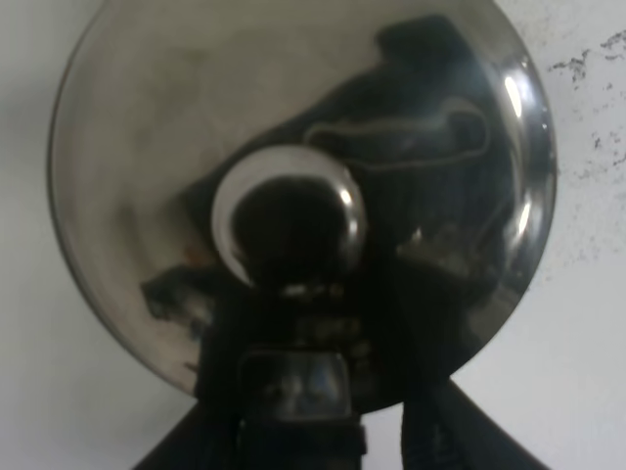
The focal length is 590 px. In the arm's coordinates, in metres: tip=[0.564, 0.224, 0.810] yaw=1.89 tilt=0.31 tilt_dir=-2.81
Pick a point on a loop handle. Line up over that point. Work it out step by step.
Loop handle: at (290, 217)
Spot straight below the gripper: (333, 382)
Offset right in the picture ~ -0.007 m
Offset up in the picture ~ 0.036 m
Picture right, in the arm's axes = (cos(yaw), sin(yaw)) = (cos(1.89), sin(1.89)) = (-0.314, 0.949)
Picture up, in the arm's axes = (-sin(yaw), cos(yaw)) = (-0.949, -0.314)
Move = offset right * picture right + offset up * picture up = -0.007 * (-0.314, 0.949) + 0.036 * (-0.949, -0.314) = (-0.032, -0.018) m
Goal = tip + move = (0.564, 0.224) + (-0.032, -0.018) = (0.532, 0.206) m
Distance to move = sqrt((-0.032)**2 + (-0.018)**2) = 0.037 m
Lined up before the move (within 0.02 m)? 0.037 >= 0.02, so no
